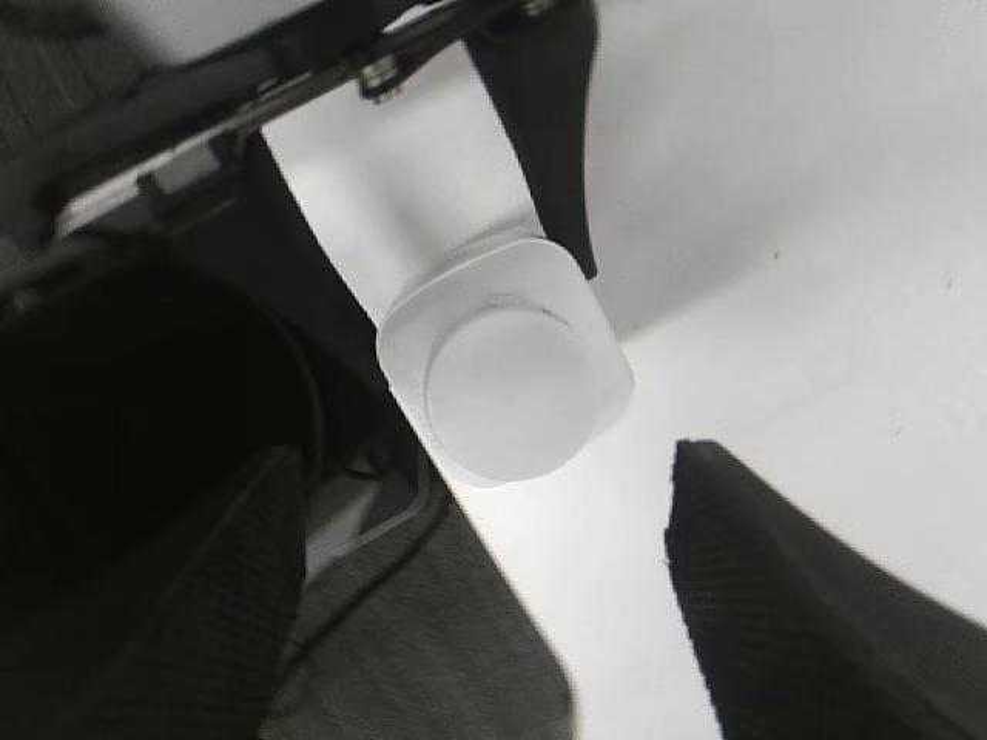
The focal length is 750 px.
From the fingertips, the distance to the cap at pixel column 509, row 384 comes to 5 centimeters.
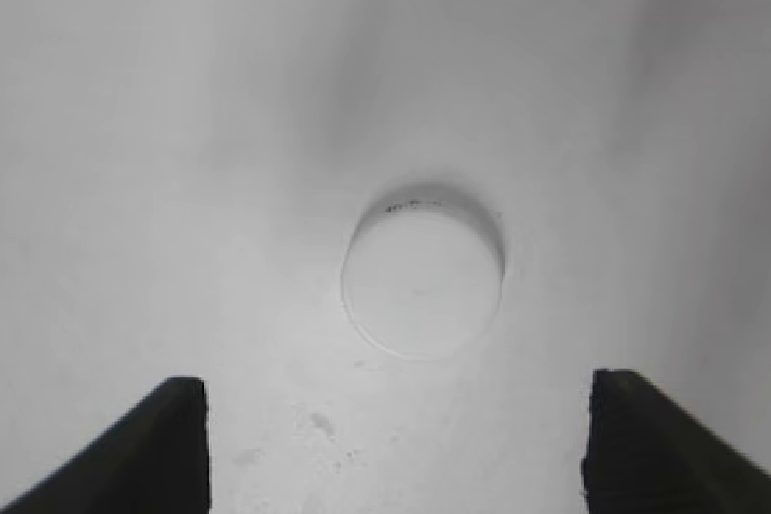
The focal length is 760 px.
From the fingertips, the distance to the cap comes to 8 centimeters.
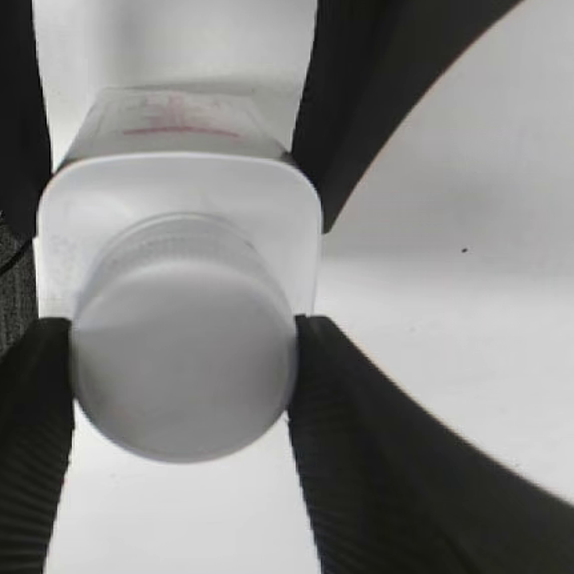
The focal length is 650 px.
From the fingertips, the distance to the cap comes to 1 centimeter.
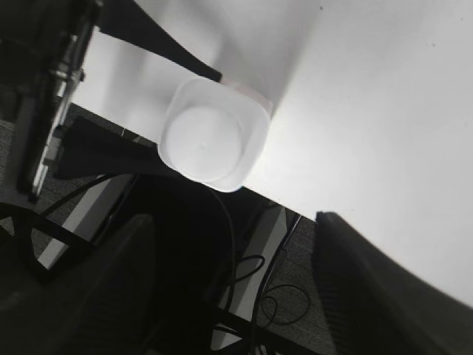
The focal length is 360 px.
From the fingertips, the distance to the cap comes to 7 centimeters.
